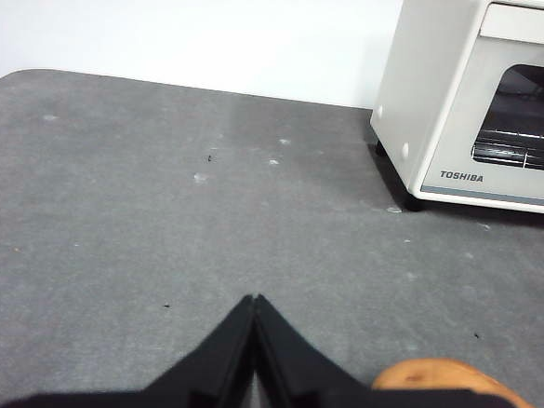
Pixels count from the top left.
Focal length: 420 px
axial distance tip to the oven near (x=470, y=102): 26.9 cm
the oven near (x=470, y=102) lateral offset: Right by 18.3 cm
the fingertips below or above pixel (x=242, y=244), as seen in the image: Below
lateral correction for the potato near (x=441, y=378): Right
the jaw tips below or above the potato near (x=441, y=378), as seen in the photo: Above
